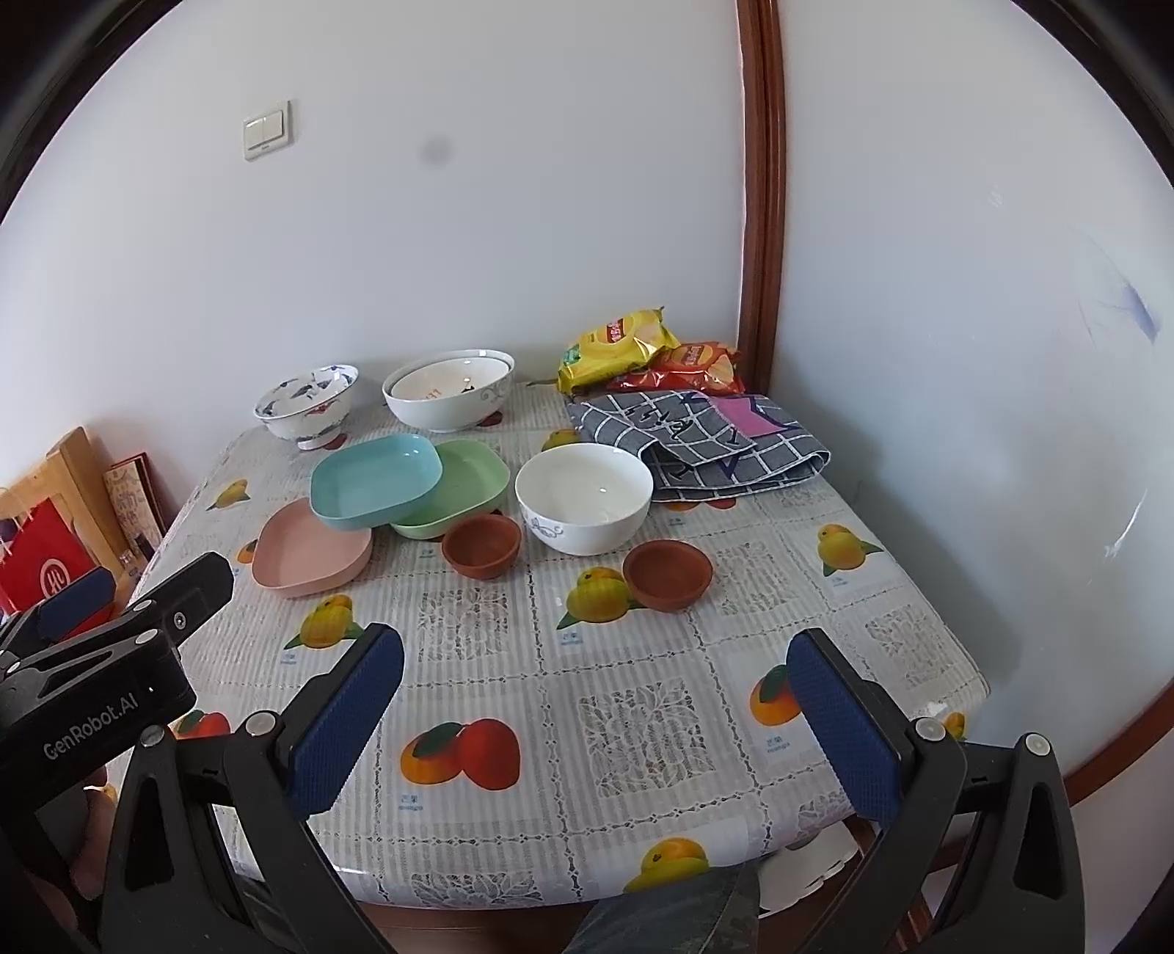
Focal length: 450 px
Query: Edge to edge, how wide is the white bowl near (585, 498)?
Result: ~11.7 cm
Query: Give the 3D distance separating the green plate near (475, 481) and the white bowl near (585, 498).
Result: ~14.1 cm
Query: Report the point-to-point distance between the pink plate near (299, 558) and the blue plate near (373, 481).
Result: ~11.8 cm
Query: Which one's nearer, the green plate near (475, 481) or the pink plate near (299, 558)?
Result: the pink plate
